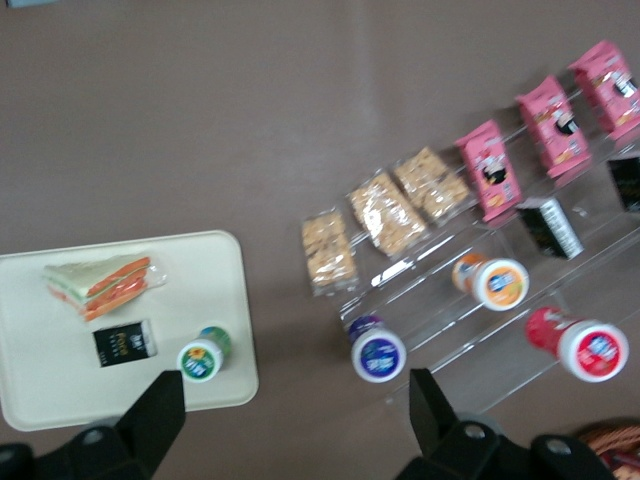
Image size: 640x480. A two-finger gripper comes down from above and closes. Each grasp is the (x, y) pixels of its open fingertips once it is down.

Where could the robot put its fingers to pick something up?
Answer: [[183, 336], [227, 368]]

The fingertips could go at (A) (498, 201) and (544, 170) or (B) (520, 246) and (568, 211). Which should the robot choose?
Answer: B

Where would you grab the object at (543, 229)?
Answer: [[530, 194], [556, 262]]

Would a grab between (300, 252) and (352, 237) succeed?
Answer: Yes

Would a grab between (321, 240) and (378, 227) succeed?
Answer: No

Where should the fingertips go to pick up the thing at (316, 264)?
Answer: [[299, 257], [356, 243]]

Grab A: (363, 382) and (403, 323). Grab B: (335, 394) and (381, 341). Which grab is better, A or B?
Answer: A

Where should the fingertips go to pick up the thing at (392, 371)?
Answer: [[344, 362], [405, 334]]

